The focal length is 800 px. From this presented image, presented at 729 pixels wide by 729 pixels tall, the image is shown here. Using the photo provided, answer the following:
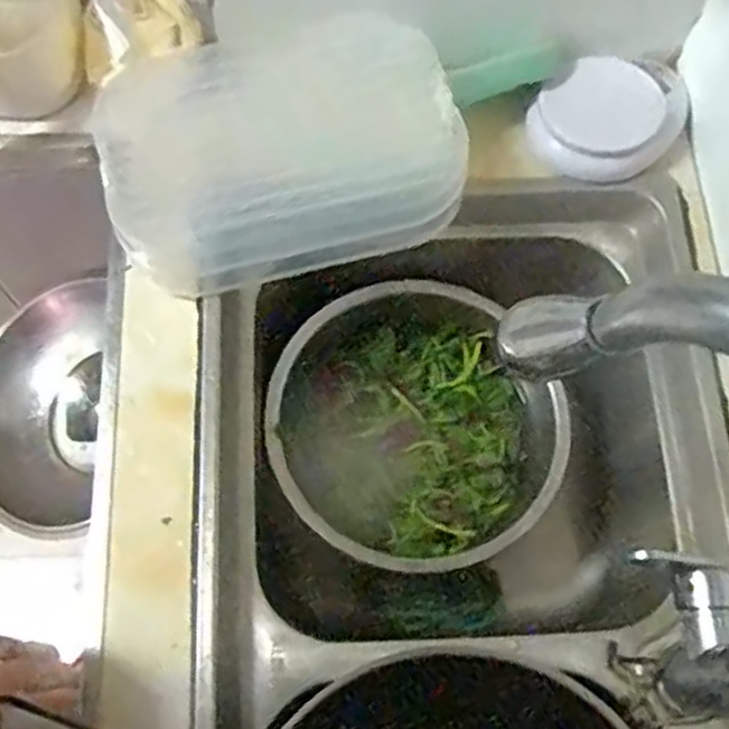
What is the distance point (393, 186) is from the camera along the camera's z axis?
66.8 centimetres

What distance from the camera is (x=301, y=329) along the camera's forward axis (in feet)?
2.502

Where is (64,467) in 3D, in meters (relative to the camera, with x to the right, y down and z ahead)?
(-0.396, 0.136, 1.051)

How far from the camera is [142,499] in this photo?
62.7 cm

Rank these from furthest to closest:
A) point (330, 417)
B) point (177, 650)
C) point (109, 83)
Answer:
point (330, 417), point (109, 83), point (177, 650)

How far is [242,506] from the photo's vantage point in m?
0.647

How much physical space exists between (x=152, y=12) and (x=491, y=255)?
14.89 inches

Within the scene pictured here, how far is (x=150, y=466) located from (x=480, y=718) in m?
0.323

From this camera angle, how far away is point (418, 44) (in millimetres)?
697

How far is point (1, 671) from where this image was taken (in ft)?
1.565

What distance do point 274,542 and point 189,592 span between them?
0.101m

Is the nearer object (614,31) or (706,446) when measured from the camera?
(706,446)

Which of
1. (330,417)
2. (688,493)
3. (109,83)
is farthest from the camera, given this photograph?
(330,417)

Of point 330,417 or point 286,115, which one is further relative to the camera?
point 330,417

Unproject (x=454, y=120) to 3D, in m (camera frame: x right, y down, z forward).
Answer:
(0.074, -0.202, 0.678)

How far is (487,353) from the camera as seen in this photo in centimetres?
82.1

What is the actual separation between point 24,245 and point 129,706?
0.994 metres

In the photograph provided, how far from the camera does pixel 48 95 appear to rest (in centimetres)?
74.6

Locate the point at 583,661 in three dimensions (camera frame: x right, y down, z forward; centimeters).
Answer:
(16.7, 22.6, 60.6)

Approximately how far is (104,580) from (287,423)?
245mm

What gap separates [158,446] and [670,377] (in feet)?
1.383

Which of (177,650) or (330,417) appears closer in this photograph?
(177,650)

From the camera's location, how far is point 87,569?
2.021 ft
